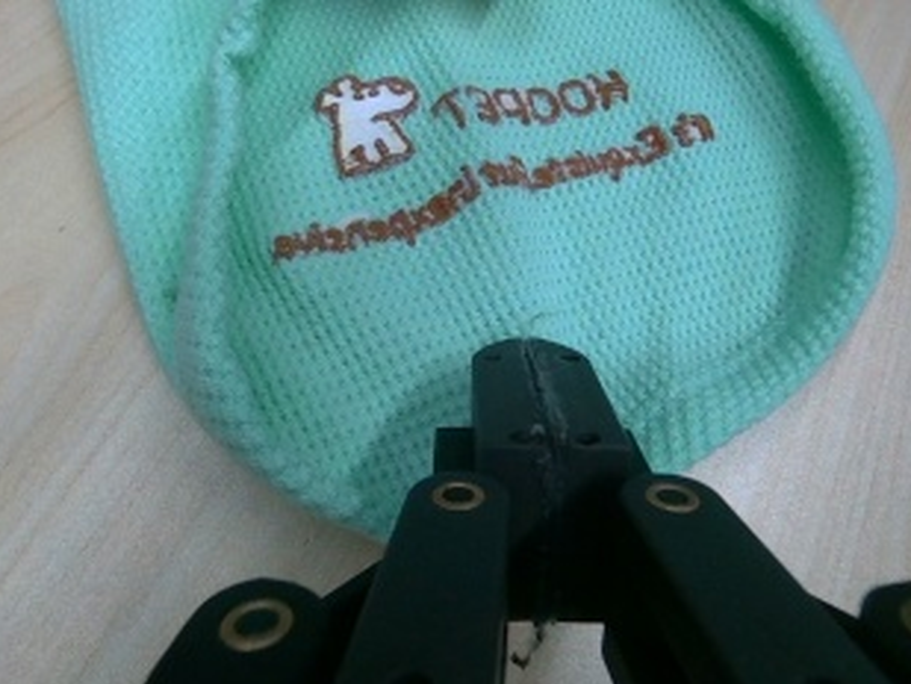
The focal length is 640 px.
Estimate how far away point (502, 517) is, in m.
0.062
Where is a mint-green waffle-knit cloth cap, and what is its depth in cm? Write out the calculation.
Position in the image: (423, 178)
Endpoints: (131, 268), (880, 268)
Span in pixels = 880 − 131 = 749 px
Actual span ≈ 14.4 cm
Depth = focal length × actual span ÷ span in pixels = 640 × 14.4 ÷ 749 = 12.3 cm
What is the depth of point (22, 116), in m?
0.125
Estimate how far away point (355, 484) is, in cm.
9.4
